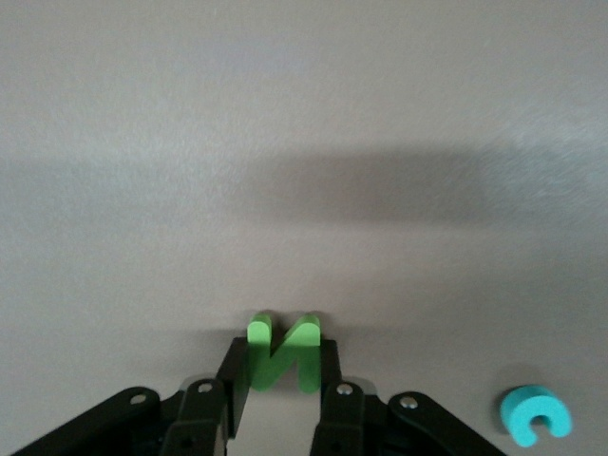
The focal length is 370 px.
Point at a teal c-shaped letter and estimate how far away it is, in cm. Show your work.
Pixel: (533, 416)
Edges: (502, 423), (565, 404)
Apparent size = sqrt((565 - 502)**2 + (423 - 404)**2) = 66 px
Real size ~ 2.6 cm
Depth = focal length * real size / apparent size = 370 * 2.6 / 66 = 14.6 cm
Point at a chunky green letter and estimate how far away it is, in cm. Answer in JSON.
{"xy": [282, 352], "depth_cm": 15.3}
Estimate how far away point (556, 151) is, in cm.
14.4
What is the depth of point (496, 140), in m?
0.144
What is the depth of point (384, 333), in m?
0.159
